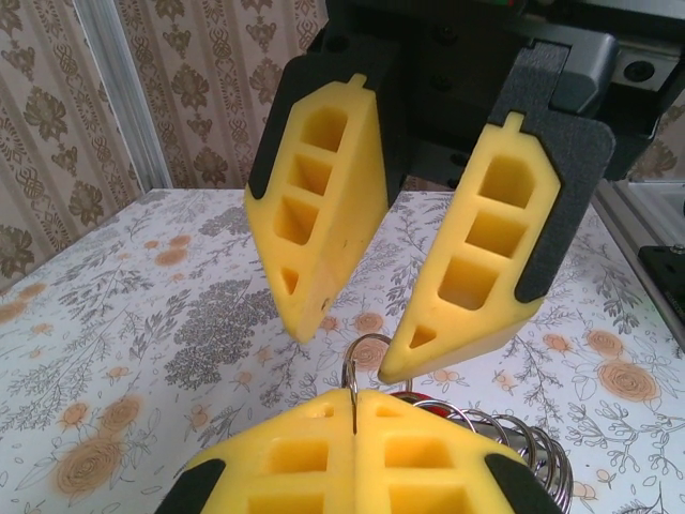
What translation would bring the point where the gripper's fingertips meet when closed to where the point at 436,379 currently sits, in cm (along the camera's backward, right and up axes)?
(-23.9, 7.0, -6.3)

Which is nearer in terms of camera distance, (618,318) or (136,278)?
(618,318)

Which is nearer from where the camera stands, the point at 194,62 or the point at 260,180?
the point at 260,180

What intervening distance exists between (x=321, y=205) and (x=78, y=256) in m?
0.574

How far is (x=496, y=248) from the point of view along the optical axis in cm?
9.6

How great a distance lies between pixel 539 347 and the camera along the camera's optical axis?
0.351 meters

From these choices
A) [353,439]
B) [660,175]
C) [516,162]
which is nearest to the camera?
[353,439]

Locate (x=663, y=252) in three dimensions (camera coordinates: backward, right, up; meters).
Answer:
(-0.442, 0.339, 0.006)

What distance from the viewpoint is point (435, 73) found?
0.114m

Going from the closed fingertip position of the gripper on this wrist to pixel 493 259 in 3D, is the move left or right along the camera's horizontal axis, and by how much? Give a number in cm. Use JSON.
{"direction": "right", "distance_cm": 3.0}

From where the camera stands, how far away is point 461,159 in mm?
139

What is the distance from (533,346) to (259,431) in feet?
1.094

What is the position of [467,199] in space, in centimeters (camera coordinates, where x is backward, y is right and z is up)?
(-9.1, 2.6, 1.3)

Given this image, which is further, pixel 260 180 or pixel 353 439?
pixel 260 180

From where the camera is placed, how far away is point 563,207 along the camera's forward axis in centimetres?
8.5

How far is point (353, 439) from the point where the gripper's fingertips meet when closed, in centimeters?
2.5

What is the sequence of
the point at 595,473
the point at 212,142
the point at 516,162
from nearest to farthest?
the point at 516,162
the point at 595,473
the point at 212,142

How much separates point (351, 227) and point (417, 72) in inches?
1.86

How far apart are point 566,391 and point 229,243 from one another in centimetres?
41.5

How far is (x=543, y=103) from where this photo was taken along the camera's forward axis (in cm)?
8.9

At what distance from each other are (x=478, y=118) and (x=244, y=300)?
0.362m

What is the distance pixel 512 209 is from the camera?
0.289ft

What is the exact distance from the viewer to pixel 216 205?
66.1cm

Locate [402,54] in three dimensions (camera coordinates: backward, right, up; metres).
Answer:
(-0.110, 0.015, 0.054)

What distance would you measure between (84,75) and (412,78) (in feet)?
2.328

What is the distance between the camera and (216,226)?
0.594m

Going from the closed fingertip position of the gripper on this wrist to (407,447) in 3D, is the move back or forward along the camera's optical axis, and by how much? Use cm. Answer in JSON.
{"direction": "back", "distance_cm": 2.2}
